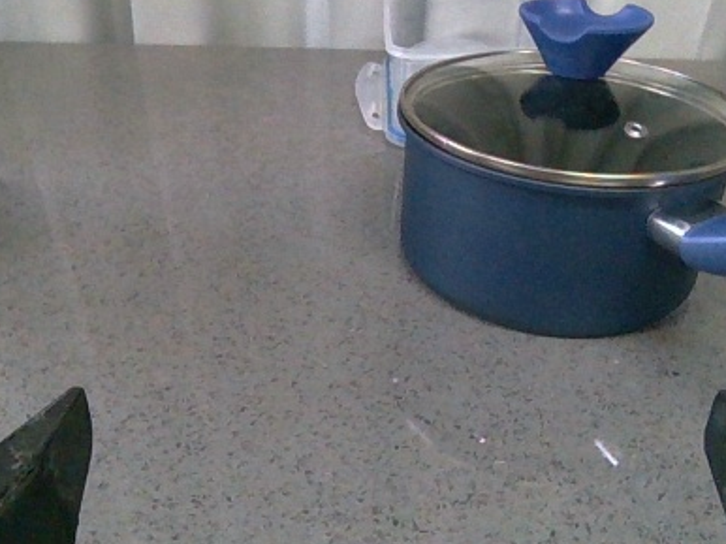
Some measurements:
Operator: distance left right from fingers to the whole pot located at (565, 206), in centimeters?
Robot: right 9.5cm
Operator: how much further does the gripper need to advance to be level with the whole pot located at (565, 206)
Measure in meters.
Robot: 0.209m
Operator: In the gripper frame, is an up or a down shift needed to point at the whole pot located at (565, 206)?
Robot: down
